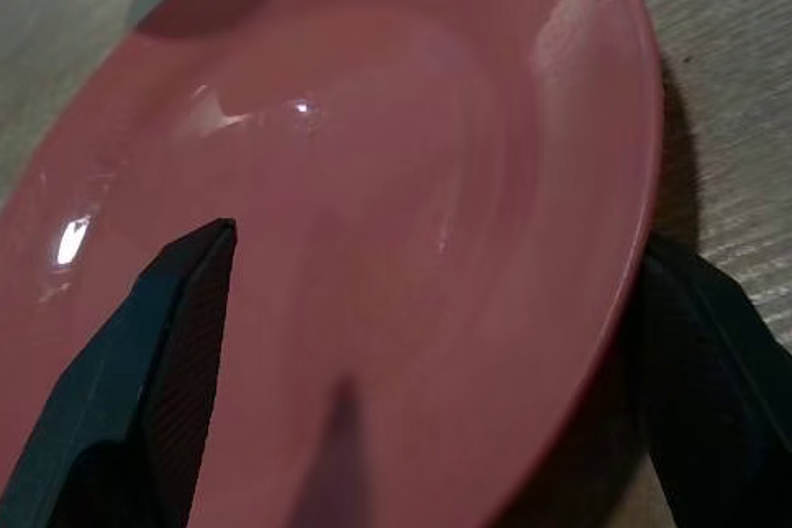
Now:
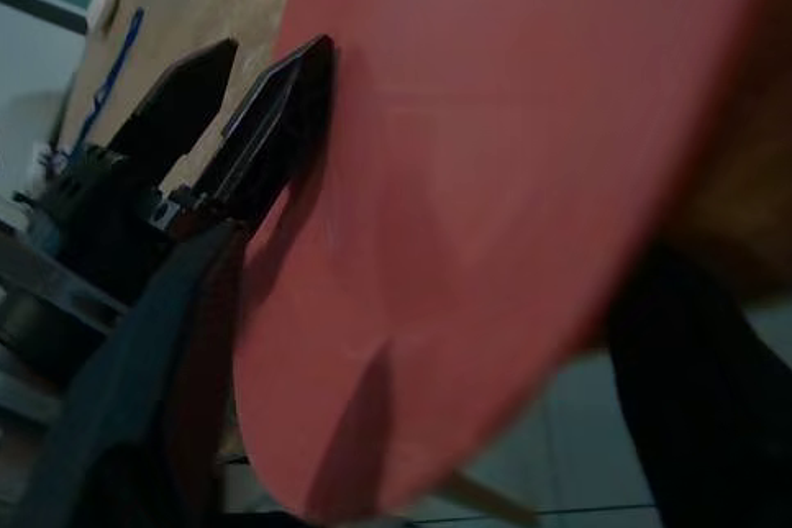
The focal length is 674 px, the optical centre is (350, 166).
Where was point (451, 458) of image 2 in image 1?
on the gripper
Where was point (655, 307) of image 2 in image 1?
on the gripper
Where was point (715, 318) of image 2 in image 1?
on the gripper
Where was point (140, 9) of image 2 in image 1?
out of view
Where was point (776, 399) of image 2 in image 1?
on the gripper
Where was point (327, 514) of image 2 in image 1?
on the gripper
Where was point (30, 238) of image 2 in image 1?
out of view
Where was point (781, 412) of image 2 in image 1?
on the gripper
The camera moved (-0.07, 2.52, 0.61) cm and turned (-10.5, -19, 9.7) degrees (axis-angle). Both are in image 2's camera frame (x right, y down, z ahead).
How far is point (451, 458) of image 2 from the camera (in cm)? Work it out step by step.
In image 1: it moves with the camera, so can't triangulate
Estimated depth ≈ 8.5 cm
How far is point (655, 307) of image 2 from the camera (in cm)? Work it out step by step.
In image 1: it moves with the camera, so can't triangulate
Estimated depth ≈ 8.3 cm
